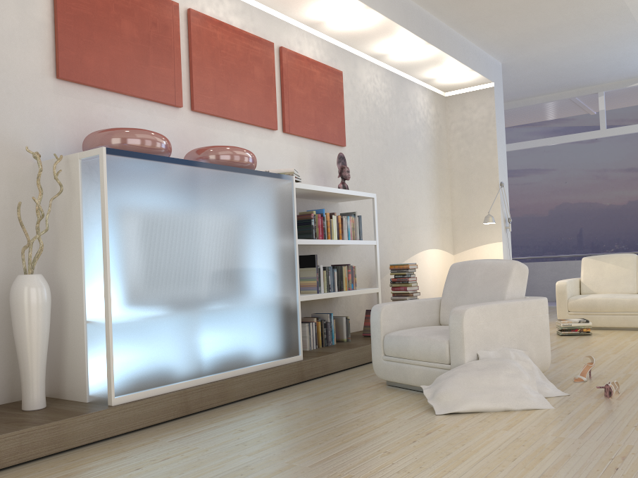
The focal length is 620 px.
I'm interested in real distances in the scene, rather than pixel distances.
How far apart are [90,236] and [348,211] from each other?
11.4ft

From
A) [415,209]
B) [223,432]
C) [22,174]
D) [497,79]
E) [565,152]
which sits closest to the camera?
[223,432]

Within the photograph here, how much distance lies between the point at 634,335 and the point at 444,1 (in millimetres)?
4011

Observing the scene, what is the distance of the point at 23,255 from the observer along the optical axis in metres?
3.44

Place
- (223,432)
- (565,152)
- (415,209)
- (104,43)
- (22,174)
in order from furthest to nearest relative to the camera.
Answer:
(565,152), (415,209), (104,43), (22,174), (223,432)

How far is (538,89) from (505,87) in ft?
1.95

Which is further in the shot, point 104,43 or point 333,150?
point 333,150

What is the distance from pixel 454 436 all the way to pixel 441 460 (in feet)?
1.25

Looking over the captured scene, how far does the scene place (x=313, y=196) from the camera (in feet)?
19.1

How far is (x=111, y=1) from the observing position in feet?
14.1

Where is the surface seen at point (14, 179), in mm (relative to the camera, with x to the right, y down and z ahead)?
(-1781, -350, 3709)

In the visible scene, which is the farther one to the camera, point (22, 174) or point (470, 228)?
point (470, 228)

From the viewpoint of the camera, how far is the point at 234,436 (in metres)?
3.23

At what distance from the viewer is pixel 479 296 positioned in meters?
4.38

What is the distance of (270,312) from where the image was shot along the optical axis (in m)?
4.43

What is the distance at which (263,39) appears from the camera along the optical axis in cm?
557

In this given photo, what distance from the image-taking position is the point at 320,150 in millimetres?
6231

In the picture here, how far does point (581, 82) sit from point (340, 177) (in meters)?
5.43

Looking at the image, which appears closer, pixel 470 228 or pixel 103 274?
pixel 103 274

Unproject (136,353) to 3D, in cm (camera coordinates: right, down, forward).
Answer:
(-102, 64, 349)

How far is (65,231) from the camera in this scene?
361cm

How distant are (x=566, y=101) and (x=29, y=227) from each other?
30.5ft

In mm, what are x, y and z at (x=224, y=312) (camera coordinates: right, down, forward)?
(-614, 481, 4067)
